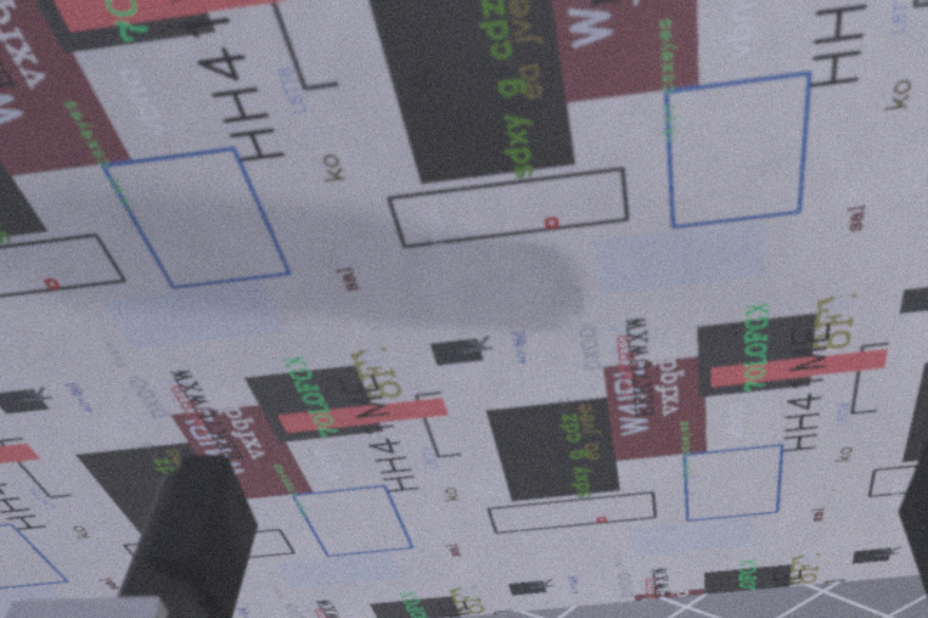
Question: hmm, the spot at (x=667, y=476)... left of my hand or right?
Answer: right

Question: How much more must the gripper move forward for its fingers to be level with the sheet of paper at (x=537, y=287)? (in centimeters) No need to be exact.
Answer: approximately 4cm

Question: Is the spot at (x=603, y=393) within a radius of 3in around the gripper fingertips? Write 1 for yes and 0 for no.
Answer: 1

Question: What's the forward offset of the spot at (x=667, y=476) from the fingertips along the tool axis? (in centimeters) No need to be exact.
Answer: approximately 4cm

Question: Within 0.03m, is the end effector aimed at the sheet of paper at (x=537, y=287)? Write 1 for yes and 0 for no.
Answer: 1

